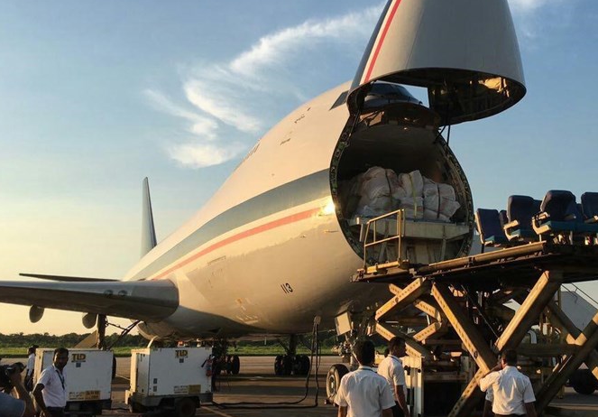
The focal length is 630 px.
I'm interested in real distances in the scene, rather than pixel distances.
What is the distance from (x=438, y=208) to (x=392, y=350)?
4.25 metres

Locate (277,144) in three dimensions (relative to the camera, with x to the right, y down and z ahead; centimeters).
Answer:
(-44, -130, 1292)

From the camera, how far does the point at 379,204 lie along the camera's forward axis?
1076 cm

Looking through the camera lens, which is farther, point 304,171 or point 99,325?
point 99,325

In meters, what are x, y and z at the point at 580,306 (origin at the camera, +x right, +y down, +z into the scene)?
(8.49, 2.95, 19.04)

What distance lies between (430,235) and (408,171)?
212cm

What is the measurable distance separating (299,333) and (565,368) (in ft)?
28.6

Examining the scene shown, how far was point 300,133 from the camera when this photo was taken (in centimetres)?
1208

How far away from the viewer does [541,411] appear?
9.20 metres

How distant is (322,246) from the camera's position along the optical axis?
10431mm

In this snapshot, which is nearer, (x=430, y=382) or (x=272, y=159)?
(x=430, y=382)

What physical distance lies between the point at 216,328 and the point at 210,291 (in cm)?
192

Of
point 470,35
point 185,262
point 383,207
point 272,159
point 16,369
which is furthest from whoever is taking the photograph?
point 185,262

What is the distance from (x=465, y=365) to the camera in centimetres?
989

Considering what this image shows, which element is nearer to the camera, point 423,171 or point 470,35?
point 470,35

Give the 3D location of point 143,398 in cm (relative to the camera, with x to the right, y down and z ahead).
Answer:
(-273, 334, 1106)

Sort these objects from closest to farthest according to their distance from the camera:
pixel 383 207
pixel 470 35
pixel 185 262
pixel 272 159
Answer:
pixel 470 35, pixel 383 207, pixel 272 159, pixel 185 262

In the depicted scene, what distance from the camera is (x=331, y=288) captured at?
35.4ft

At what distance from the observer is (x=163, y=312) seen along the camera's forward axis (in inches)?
730

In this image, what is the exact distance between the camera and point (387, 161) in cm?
1209

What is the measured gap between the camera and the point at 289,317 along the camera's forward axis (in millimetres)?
12573

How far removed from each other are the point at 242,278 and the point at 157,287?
605 cm

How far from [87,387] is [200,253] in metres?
5.65
